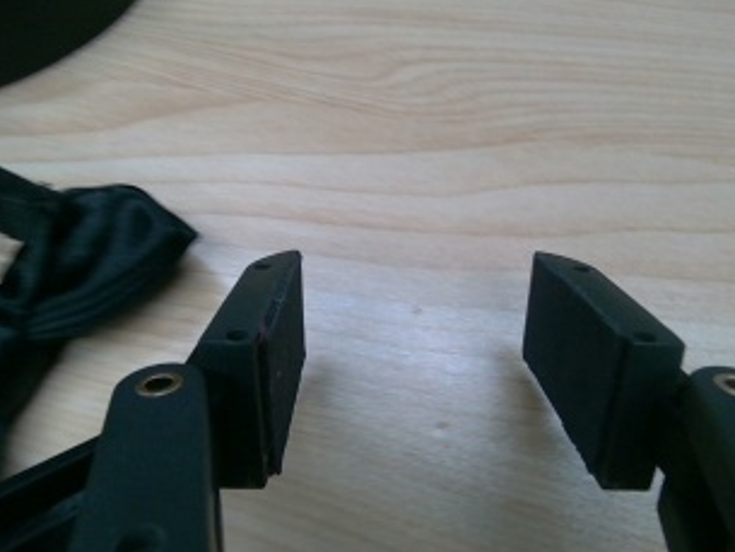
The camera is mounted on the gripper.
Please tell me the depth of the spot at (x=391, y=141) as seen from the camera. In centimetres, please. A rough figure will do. approximately 15 centimetres
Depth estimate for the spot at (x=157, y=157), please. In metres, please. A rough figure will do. approximately 0.15 metres
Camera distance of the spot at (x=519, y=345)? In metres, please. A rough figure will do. approximately 0.12 metres
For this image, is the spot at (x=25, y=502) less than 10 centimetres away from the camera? yes
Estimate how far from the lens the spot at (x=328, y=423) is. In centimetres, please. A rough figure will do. approximately 11 centimetres
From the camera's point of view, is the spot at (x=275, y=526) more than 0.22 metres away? no
